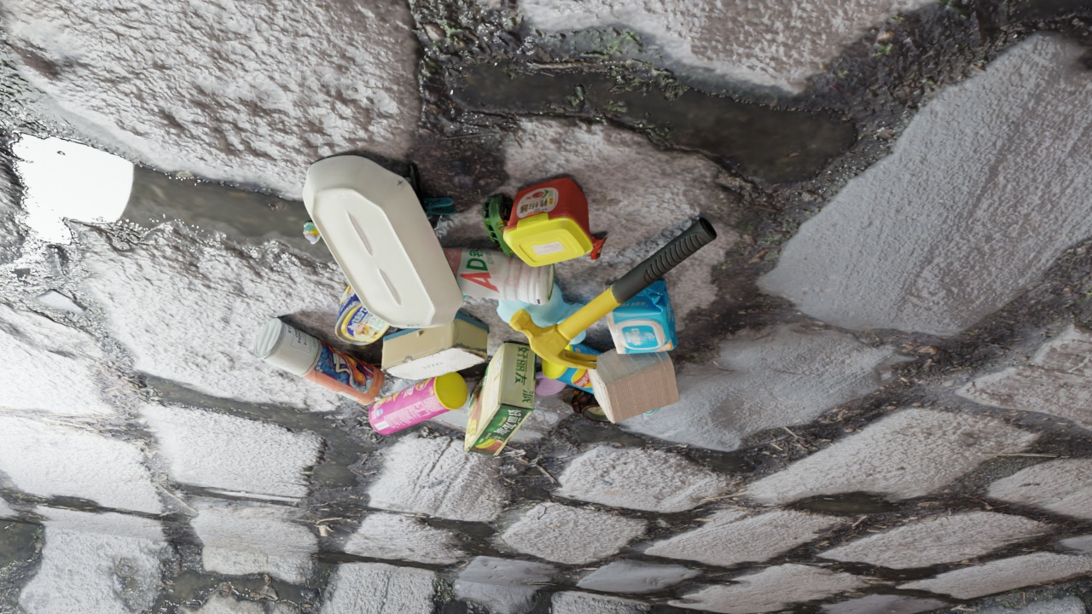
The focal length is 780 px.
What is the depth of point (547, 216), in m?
0.87
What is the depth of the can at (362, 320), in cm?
115.2
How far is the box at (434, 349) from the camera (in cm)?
122.3
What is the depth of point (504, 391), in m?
1.30
